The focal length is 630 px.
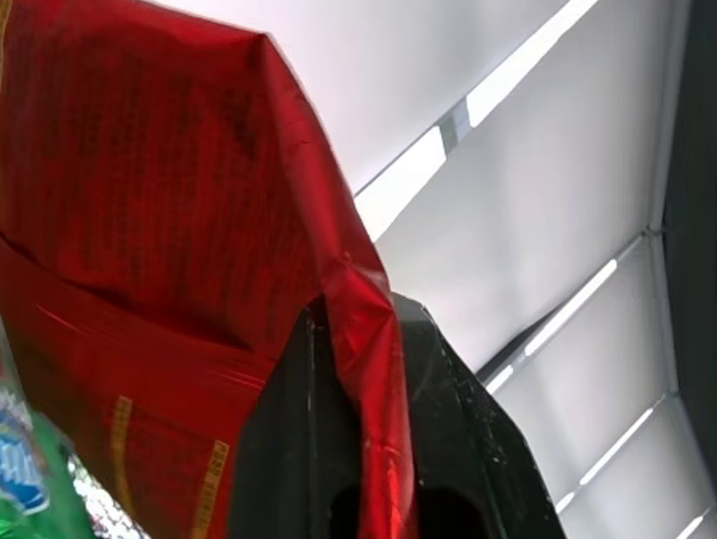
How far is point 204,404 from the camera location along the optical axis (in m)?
0.122

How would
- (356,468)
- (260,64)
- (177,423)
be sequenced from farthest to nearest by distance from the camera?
(177,423)
(260,64)
(356,468)

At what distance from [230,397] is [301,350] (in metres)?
0.053

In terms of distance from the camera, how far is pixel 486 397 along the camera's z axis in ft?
0.239

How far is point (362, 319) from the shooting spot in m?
0.069

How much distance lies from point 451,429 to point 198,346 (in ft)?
0.231

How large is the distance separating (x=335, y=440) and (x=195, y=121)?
6.3 cm

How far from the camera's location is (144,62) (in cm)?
10.3

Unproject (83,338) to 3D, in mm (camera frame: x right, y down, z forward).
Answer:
(-62, 16, 138)

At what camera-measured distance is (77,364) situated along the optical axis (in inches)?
5.51

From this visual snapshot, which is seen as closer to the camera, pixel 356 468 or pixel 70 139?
pixel 356 468

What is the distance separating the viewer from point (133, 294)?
129mm

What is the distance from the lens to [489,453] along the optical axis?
67 millimetres

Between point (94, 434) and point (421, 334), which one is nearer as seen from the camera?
point (421, 334)

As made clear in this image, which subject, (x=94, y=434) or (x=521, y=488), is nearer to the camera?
(x=521, y=488)

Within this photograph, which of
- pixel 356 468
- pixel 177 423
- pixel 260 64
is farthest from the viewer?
pixel 177 423

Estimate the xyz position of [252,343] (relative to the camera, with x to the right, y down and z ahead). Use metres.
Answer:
(-0.020, 0.014, 0.116)

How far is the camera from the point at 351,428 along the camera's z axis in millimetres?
65

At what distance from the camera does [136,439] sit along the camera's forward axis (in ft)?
0.436

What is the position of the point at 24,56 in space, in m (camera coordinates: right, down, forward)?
(-0.065, -0.042, 0.117)

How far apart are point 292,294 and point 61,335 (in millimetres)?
71
